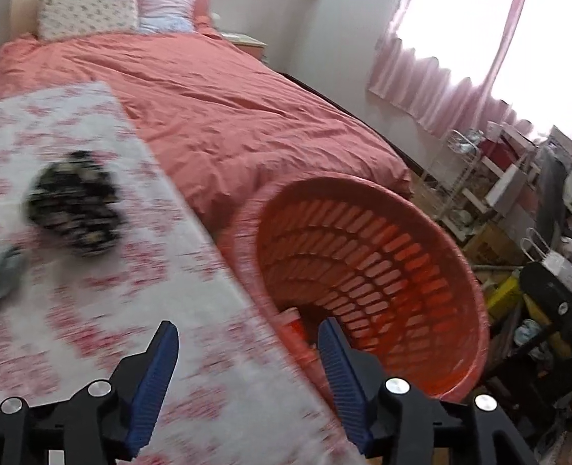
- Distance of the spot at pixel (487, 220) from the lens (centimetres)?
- 163.9 centimetres
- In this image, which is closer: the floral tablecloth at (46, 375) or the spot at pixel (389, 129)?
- the floral tablecloth at (46, 375)
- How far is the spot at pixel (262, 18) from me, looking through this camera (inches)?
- 97.0 inches
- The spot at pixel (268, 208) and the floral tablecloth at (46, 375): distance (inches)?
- 9.2 inches
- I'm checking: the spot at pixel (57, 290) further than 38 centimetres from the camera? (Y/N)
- N
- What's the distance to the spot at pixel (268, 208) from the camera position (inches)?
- 11.8 inches
